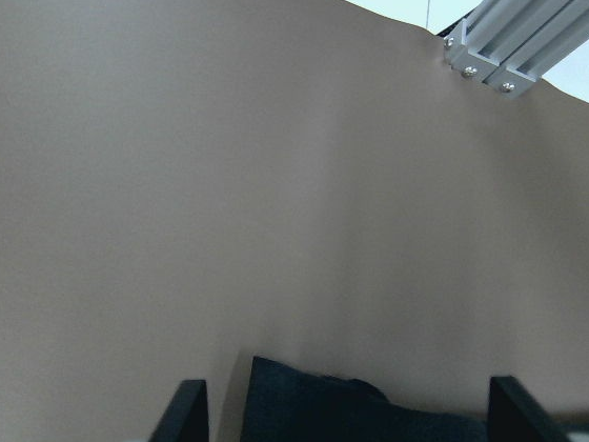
What distance separates pixel <539, 398> from pixel <319, 39>?
A: 27.3 centimeters B: 48.0 centimeters
Answer: A: 27.3 centimeters
Okay, how far behind pixel <79, 137> does pixel <141, 0> sit?
A: 4.5 centimeters B: 2.2 centimeters C: 1.0 centimeters
Answer: A: 4.5 centimeters
What is the depth value of pixel <365, 176>?
A: 7.9 centimeters B: 12.5 centimeters C: 19.8 centimeters D: 31.4 centimeters
Answer: D: 31.4 centimeters
Relative to the camera, is pixel <305, 164> nearer than pixel <42, 126>?
A: No B: Yes
Answer: A: No
Pixel <539, 398> closer than pixel <319, 39>?
A: No B: Yes
Answer: B: Yes
Judging from the image, how far is pixel <305, 164> from pixel <79, 137>?
A: 4.9 centimeters B: 7.9 centimeters C: 12.8 centimeters
Answer: C: 12.8 centimeters
Length of the straight line joining pixel <141, 0> and pixel <42, 126>?
A: 10.9 centimeters B: 42.6 centimeters C: 21.5 centimeters D: 5.5 centimeters
Answer: A: 10.9 centimeters
